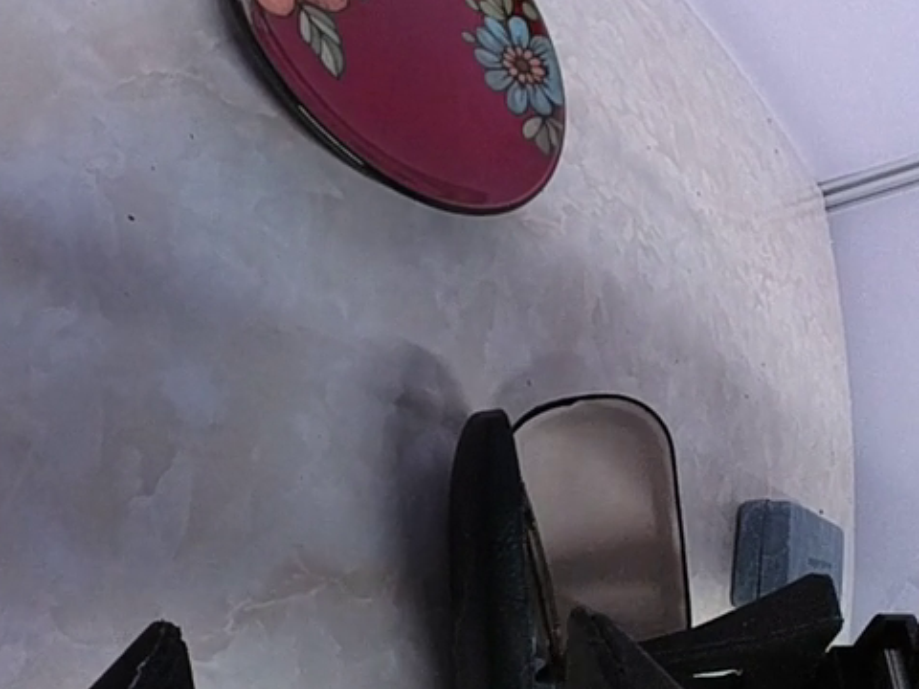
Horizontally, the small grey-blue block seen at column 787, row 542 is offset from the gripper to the right.
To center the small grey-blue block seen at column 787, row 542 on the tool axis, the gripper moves 9.2in right and 6.5in down.
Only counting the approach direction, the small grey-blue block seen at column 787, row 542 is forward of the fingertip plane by 6.5in.
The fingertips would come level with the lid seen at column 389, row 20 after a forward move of 7.3in.
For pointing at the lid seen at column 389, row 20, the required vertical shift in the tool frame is up.
